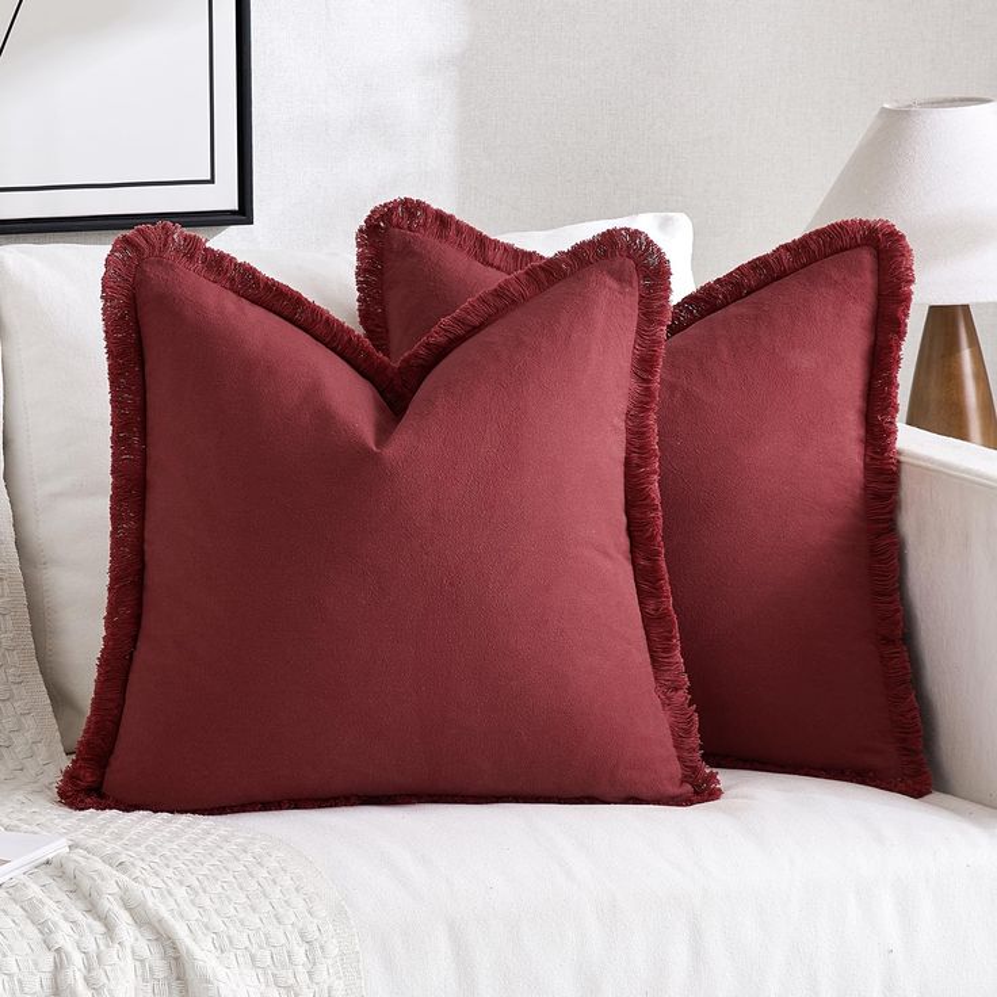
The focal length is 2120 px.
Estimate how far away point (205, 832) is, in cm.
149.4
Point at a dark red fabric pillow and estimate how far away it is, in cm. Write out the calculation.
Position in the image: (385, 543)
Edge pixels: (114, 533), (661, 554)
Size in pixels = sqrt((661 - 114)**2 + (554 - 533)**2) = 547 px
True size ~ 40.0 cm
Depth = focal length * true size / size in pixels = 2120 * 40.0 / 547 = 155.0 cm
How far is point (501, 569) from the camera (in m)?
1.532
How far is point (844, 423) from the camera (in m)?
1.685
